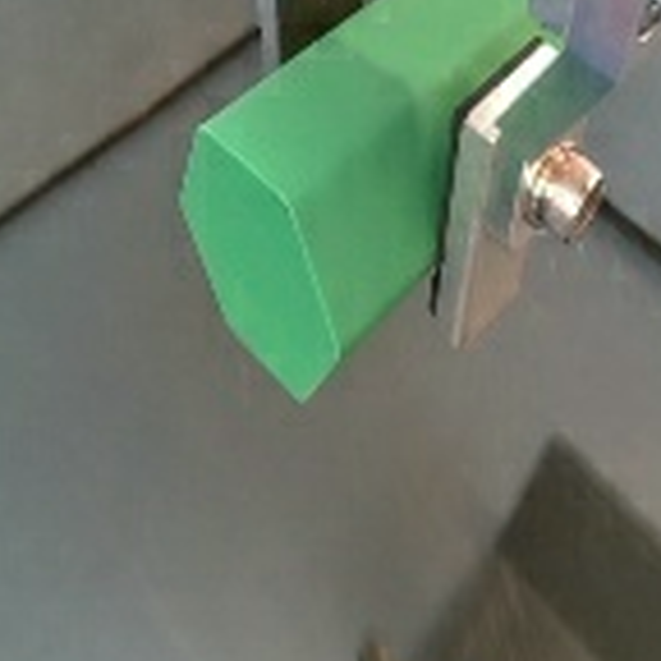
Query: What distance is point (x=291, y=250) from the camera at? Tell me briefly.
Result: Around 11.4 centimetres.
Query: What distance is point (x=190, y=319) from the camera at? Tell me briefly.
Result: Around 32.9 centimetres.
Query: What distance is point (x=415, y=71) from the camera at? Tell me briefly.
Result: Around 12.7 centimetres.
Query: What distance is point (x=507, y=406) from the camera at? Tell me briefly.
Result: Around 30.8 centimetres.
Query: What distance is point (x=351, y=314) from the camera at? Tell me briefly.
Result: Around 11.9 centimetres.
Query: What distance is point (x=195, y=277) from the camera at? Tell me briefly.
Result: Around 34.1 centimetres.
